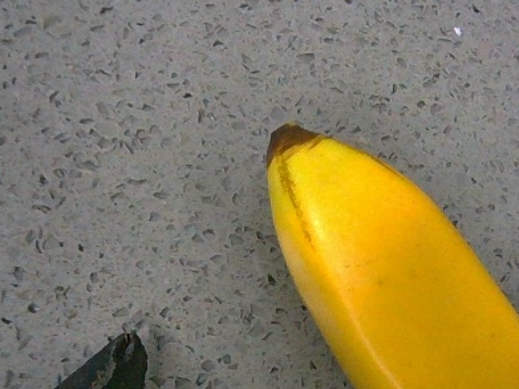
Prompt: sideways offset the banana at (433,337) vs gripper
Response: 0.016 m to the right

